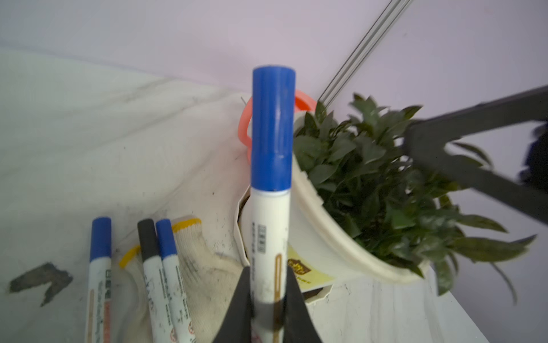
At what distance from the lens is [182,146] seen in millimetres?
279

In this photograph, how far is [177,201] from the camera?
228 mm

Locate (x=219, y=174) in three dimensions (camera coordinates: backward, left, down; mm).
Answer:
(-283, 73, 8)

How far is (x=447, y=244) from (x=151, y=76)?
41.7 cm

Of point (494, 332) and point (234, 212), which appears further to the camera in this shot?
point (494, 332)

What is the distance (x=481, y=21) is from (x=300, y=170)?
0.539m

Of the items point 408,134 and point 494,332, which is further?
point 494,332

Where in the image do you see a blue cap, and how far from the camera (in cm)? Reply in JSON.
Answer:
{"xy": [272, 128], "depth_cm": 5.5}

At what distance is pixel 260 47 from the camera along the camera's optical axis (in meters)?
0.396

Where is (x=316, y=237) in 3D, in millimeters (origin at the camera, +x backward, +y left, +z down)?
(-139, -34, 46)

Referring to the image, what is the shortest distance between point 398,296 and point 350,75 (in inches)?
20.65

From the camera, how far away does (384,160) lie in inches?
5.16

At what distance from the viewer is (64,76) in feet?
0.807

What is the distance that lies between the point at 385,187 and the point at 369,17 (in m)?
0.527

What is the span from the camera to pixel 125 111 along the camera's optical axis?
0.860ft

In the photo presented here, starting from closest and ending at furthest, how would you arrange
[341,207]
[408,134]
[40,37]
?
[408,134]
[341,207]
[40,37]

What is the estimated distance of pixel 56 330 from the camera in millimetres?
133

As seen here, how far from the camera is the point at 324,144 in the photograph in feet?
0.457
